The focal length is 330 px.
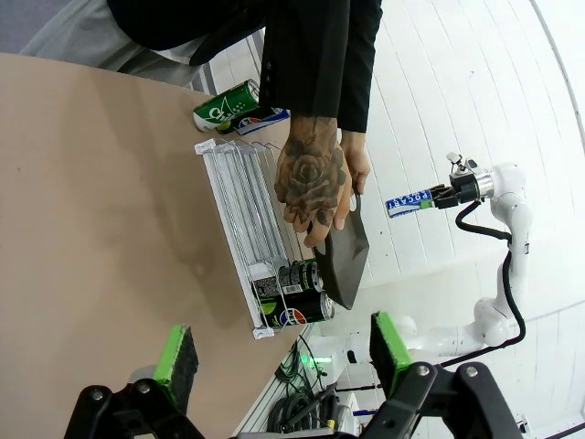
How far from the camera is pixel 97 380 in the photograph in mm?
286

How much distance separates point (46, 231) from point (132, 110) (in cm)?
23.4

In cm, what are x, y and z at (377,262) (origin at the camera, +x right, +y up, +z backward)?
(46.4, -21.1, -175.8)

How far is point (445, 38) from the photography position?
4.466 ft

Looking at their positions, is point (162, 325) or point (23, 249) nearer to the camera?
point (23, 249)

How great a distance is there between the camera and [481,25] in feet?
4.17

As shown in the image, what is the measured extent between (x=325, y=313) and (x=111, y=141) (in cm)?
44.2

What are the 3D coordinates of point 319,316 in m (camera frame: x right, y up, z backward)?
(0.049, -0.164, -0.571)

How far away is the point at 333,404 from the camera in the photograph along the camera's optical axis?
1.20 m

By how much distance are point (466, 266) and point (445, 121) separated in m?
0.77

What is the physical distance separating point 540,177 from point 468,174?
0.94 metres

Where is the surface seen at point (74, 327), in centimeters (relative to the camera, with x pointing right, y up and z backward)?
(-22.7, -10.8, -28.1)

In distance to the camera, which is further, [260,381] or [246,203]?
[246,203]

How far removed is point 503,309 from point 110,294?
37.86 inches

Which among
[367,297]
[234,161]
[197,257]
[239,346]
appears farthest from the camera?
[367,297]

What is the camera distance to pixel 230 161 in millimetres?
659

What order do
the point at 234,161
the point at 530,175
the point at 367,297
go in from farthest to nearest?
1. the point at 367,297
2. the point at 530,175
3. the point at 234,161

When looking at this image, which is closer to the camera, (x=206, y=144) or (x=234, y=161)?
(x=206, y=144)

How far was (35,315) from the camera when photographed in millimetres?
242

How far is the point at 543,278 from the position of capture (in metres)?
1.43

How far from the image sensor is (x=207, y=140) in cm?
60.6

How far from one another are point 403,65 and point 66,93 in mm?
1566

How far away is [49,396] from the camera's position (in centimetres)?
22.7
